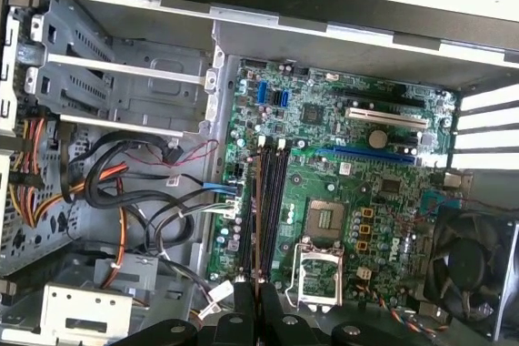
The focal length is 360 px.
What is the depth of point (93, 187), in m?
0.28
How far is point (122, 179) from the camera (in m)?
0.39
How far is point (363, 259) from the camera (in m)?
0.40
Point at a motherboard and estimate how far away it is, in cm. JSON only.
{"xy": [348, 147], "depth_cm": 38.4}
